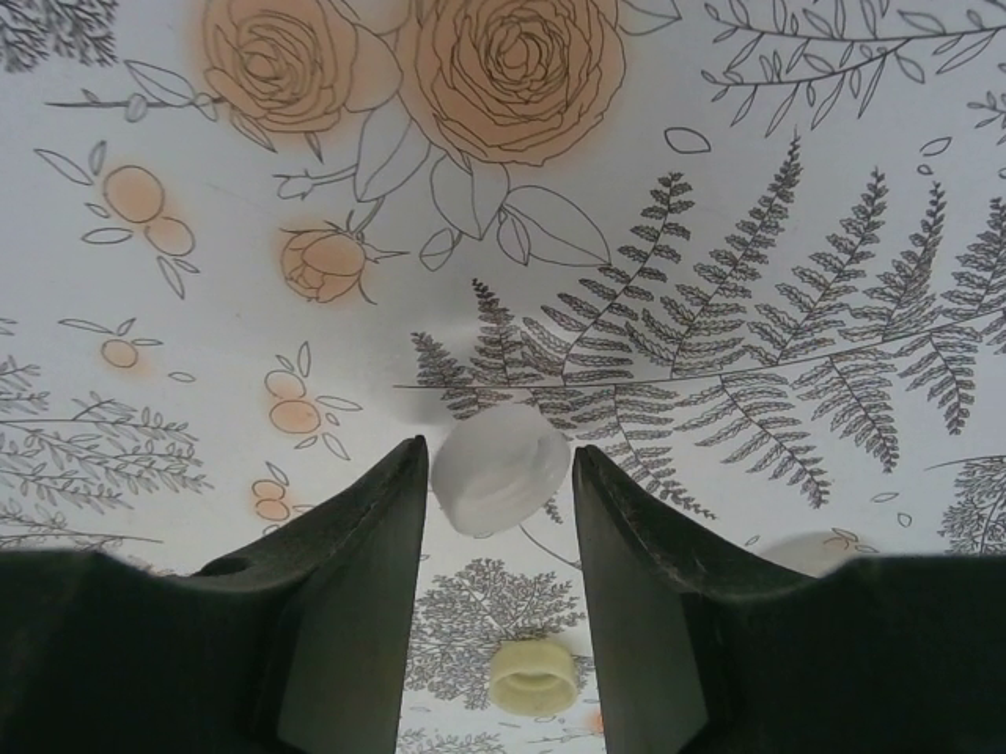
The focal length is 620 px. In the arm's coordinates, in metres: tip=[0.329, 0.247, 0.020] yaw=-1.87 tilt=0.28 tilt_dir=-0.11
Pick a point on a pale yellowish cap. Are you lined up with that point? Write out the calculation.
Pale yellowish cap: at (532, 674)
Going straight down, the gripper lands at: (499, 447)
Offset right in the image ≈ 0.010 m
Offset up in the image ≈ -0.108 m
Image right, in the arm's axes = (cos(yaw), sin(yaw)) = (cos(-1.87), sin(-1.87)) = (-0.295, -0.956)
Image up, in the arm's axes = (-sin(yaw), cos(yaw)) = (0.956, -0.295)
Move = offset right × image right + offset up × image up = 0.010 × (-0.295, -0.956) + (-0.108) × (0.956, -0.295) = (-0.106, 0.022) m
Goal = tip + move = (0.329, 0.247) + (-0.106, 0.022) = (0.223, 0.269) m
Distance to move = √((-0.106)² + 0.022²) = 0.108 m
Lined up (within 0.02 m)? 0.108 ≥ 0.02, so no
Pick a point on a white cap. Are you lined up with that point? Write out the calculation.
White cap: at (500, 465)
Going straight down, the gripper lands at: (499, 447)
Offset right in the image ≈ 0.000 m
Offset up in the image ≈ -0.004 m
Image right, in the arm's axes = (cos(yaw), sin(yaw)) = (cos(-1.87), sin(-1.87)) = (-0.295, -0.956)
Image up, in the arm's axes = (-sin(yaw), cos(yaw)) = (0.956, -0.295)
Move = offset right × image right + offset up × image up = 0.000 × (-0.295, -0.956) + (-0.004) × (0.956, -0.295) = (-0.004, 0.001) m
Goal = tip + move = (0.329, 0.247) + (-0.004, 0.001) = (0.325, 0.248) m
Distance to move = √((-0.004)² + 0.001²) = 0.004 m
Lined up (within 0.02 m)? 0.004 < 0.02, so yes
